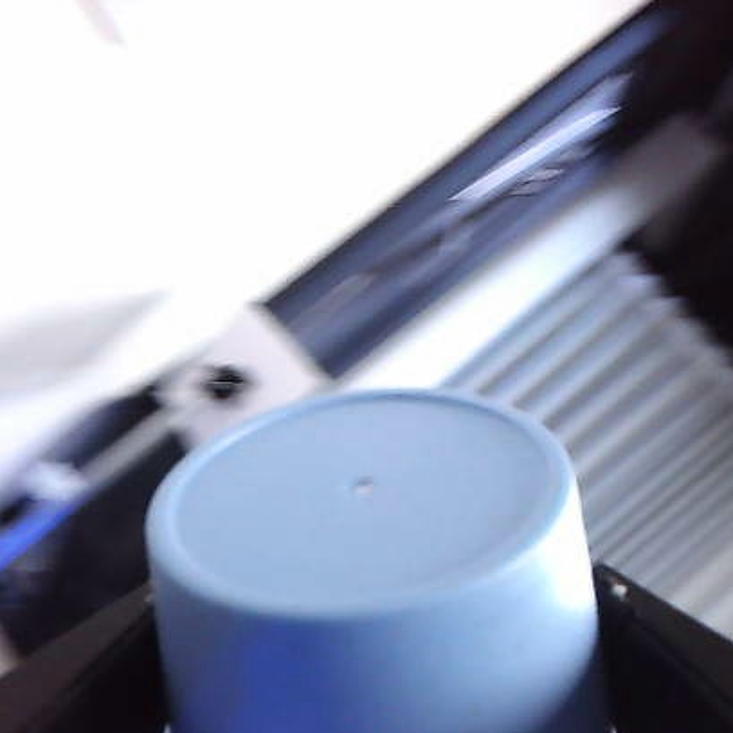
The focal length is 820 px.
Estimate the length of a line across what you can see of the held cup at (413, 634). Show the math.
Physical size ≈ 5.6 cm
Edge pixels: (164, 663), (597, 614)
Apparent size = sqrt((597 - 164)^2 + (663 - 614)^2) = 436 px
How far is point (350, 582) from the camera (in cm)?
9.1
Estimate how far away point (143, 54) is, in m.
0.859
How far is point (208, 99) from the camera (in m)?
0.978
